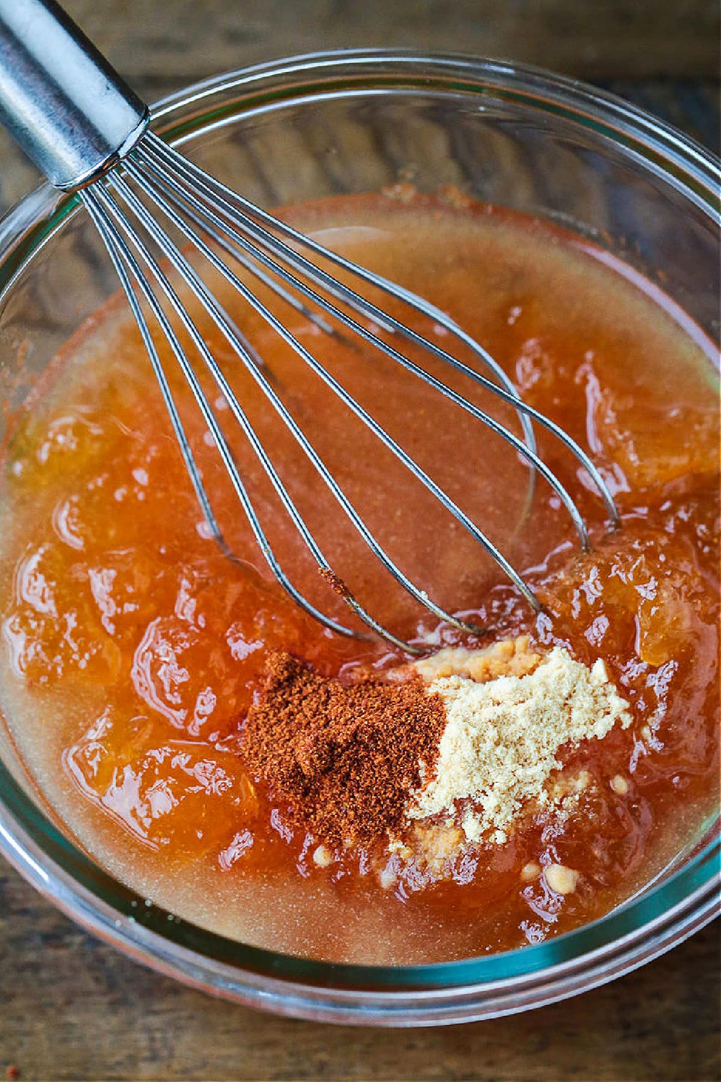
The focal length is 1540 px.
| the spice mound near 428,743 depth | 31.1 centimetres |
| the red spice powder near 340,748 z distance from camera | 31.3 centimetres |
| sensor-to-yellow powder near 511,737 distance | 30.8 centimetres |
